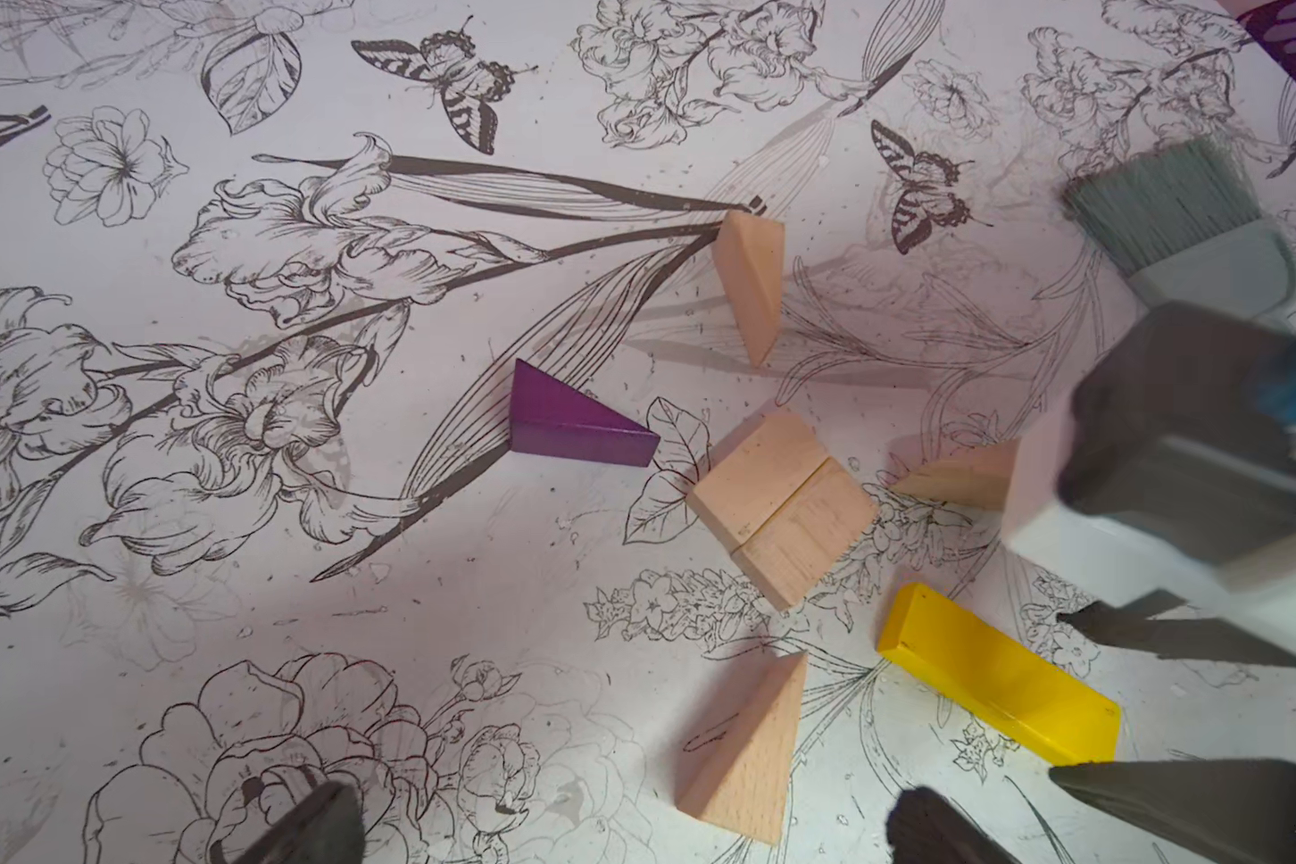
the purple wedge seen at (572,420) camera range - 9.0in
